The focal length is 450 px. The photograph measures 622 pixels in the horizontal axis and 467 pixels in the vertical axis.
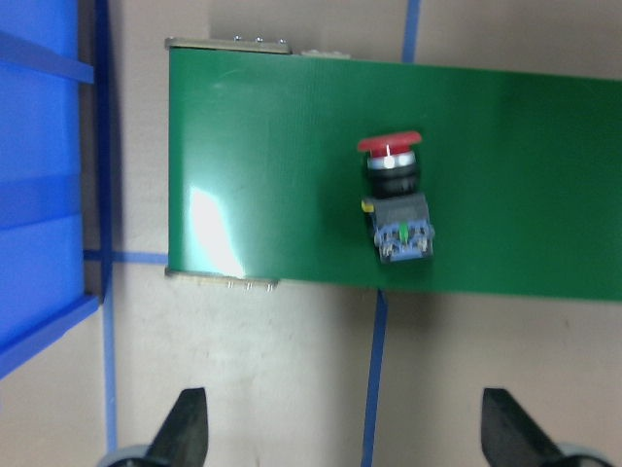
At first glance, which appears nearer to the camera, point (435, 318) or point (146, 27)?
point (146, 27)

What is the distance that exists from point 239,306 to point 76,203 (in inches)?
6.27

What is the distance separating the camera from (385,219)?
0.295 m

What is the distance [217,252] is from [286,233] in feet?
0.165

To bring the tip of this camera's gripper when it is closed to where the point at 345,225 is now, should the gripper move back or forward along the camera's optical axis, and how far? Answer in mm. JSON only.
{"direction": "forward", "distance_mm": 147}

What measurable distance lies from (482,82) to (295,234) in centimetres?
15.6

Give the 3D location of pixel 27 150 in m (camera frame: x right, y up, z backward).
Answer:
(-0.191, 0.057, -0.300)

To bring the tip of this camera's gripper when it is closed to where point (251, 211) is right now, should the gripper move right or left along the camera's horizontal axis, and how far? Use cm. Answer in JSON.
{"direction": "left", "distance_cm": 5.5}

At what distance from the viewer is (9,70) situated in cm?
27.1

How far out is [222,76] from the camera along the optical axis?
29.2 cm

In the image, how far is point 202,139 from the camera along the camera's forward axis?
300 mm

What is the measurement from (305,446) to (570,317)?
0.861ft

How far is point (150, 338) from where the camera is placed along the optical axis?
15.86 inches

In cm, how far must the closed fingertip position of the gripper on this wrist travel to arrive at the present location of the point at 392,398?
26.9

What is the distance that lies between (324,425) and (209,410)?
106 mm

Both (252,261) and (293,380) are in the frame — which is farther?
(293,380)

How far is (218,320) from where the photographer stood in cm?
39.8

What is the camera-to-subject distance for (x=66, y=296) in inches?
14.26

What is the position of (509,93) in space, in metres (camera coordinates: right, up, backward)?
(0.126, 0.091, -0.289)

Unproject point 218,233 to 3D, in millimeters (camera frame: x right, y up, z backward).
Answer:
(-66, 1, -311)

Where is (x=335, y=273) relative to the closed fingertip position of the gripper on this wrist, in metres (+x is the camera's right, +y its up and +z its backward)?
(0.003, 0.031, -0.153)

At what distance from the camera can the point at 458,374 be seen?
0.401m

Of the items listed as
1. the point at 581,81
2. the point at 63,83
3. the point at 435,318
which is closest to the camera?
the point at 581,81

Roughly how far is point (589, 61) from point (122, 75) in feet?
1.204

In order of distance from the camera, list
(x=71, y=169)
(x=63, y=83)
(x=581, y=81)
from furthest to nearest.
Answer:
(x=71, y=169) > (x=63, y=83) > (x=581, y=81)

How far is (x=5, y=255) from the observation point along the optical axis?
0.284 metres

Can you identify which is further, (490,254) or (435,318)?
(435,318)
